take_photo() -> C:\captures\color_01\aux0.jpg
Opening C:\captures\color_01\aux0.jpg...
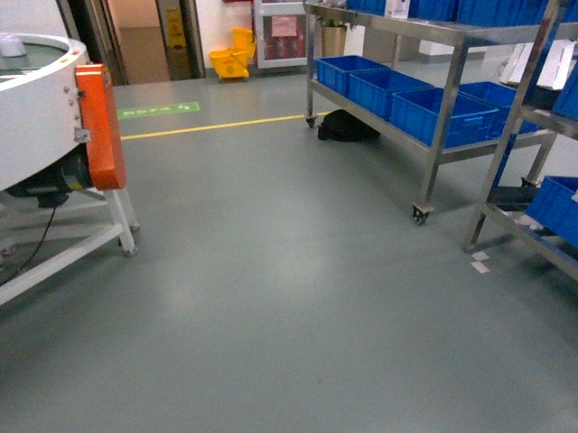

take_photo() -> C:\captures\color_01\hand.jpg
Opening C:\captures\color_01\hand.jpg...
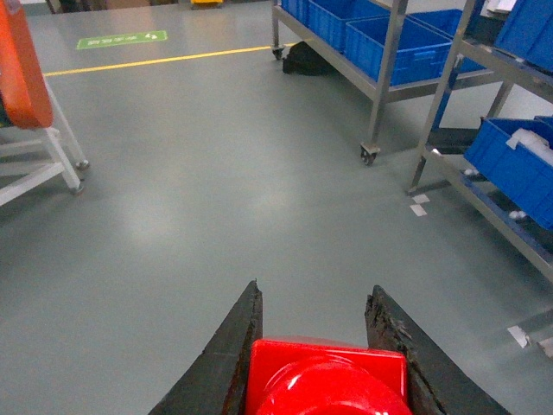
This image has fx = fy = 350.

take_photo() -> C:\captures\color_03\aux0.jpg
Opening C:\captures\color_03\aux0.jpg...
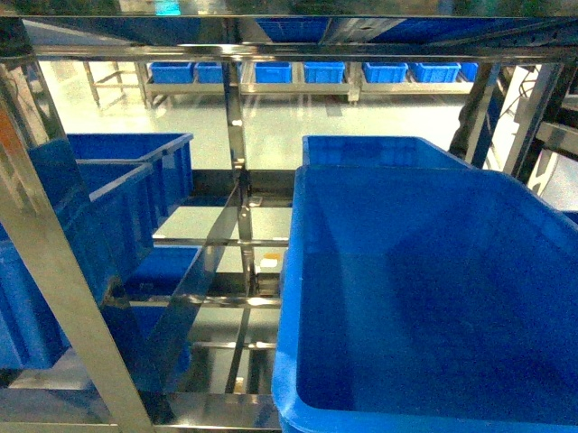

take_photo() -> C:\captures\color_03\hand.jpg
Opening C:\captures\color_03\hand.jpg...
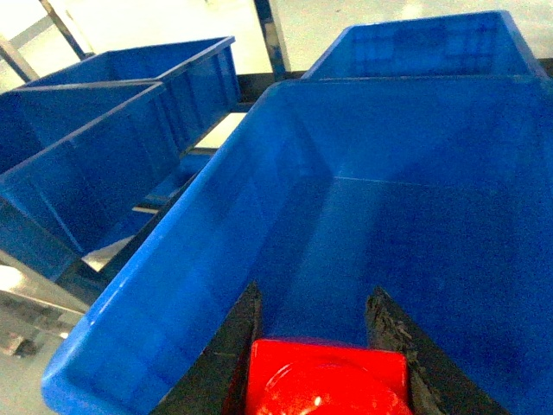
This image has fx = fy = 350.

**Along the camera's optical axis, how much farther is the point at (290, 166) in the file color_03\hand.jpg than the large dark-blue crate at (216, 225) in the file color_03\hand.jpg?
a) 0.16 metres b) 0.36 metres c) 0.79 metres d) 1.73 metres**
a

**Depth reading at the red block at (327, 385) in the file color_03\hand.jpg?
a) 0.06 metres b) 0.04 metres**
a

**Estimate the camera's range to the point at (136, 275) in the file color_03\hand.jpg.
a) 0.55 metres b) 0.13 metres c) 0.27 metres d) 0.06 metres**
c

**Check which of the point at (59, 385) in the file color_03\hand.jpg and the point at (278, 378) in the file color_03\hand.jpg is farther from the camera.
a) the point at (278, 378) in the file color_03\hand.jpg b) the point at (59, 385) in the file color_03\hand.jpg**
b

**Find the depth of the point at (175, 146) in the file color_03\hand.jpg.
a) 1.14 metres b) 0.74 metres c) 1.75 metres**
b

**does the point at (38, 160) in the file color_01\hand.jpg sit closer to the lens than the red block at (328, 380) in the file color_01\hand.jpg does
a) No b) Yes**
a

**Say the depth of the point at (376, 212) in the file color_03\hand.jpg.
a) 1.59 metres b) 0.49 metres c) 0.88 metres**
b

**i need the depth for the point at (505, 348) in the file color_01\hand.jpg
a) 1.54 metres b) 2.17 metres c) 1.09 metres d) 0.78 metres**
c

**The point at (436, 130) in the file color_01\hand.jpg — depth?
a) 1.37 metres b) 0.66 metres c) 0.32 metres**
a

